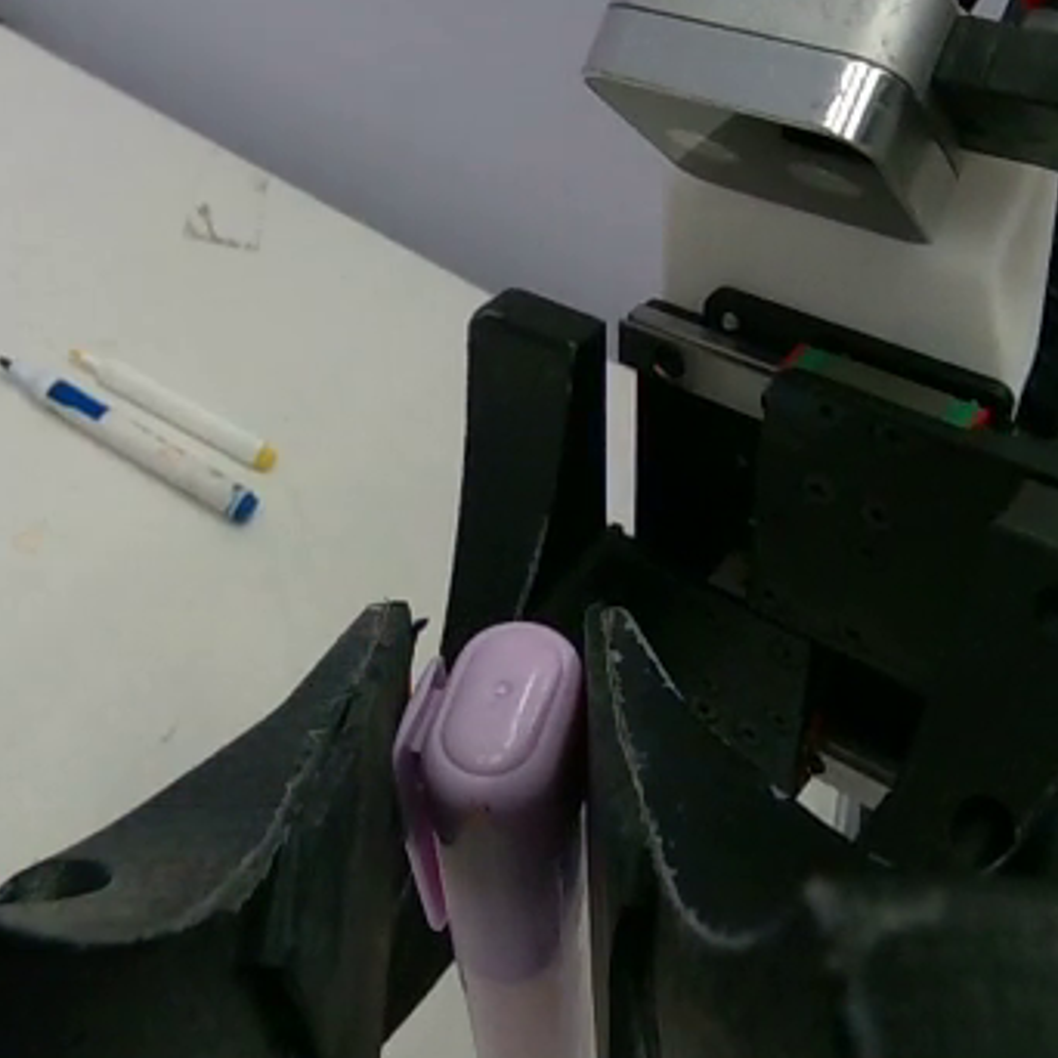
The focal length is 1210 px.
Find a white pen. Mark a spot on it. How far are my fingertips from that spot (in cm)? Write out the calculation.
Where the fingertips would meet: pixel (515, 620), depth ≈ 14.8 cm
White pen: pixel (125, 434), depth ≈ 55.1 cm
Ahead = object depth - fingertip depth = 55.1 - 14.8 = 40.3 cm
Right of the fingertips ≈ -20.1 cm
Down from the fingertips ≈ -1.8 cm
Straight-line distance = sqrt(ahead^2 + right^2 + down^2) = sqrt(40.3^2 + (-20.1)^2 + (-1.8)^2) = 45.1 cm
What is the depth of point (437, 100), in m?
0.790
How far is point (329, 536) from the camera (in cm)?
56.9
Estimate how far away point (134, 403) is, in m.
0.577
